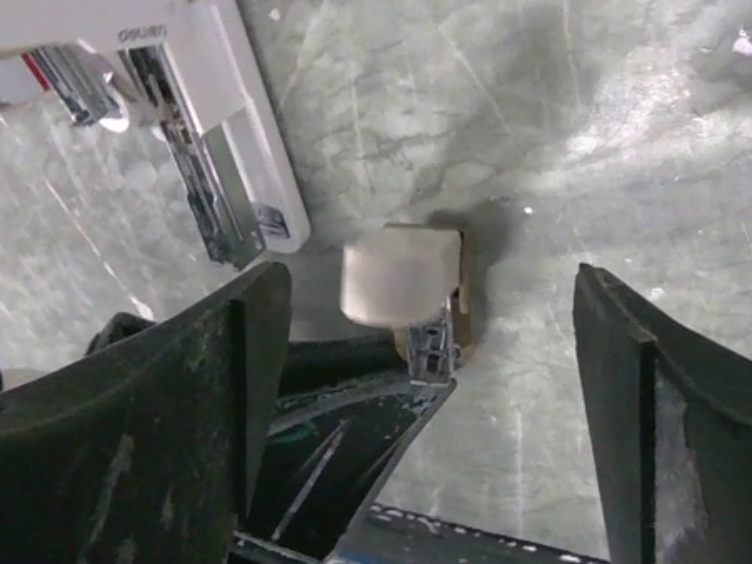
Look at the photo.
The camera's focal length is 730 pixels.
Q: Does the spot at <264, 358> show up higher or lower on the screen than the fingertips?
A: lower
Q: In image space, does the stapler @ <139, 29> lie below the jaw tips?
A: no
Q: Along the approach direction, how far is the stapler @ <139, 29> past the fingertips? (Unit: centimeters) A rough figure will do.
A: 8
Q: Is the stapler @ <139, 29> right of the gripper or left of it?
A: left
